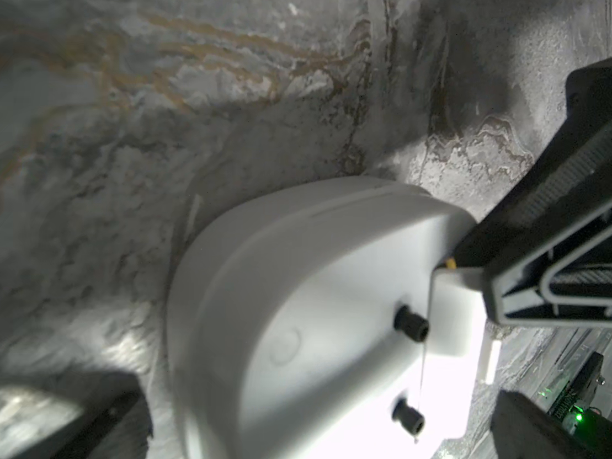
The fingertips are 3.0 centimeters off the table.
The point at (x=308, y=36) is 0.0 centimeters above the table.
